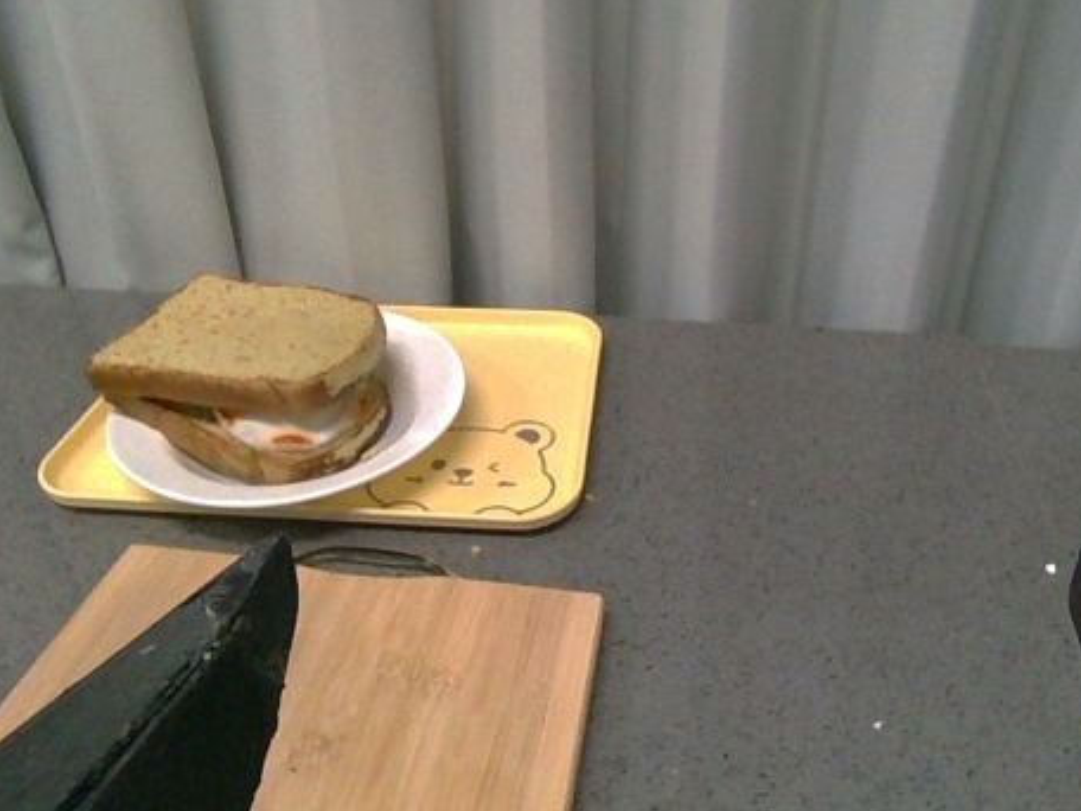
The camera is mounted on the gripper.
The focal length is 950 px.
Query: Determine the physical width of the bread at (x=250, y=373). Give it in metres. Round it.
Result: 0.16
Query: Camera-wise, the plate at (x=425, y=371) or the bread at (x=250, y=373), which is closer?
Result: bread
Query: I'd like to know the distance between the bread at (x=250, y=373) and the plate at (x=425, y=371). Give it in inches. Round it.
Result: 5
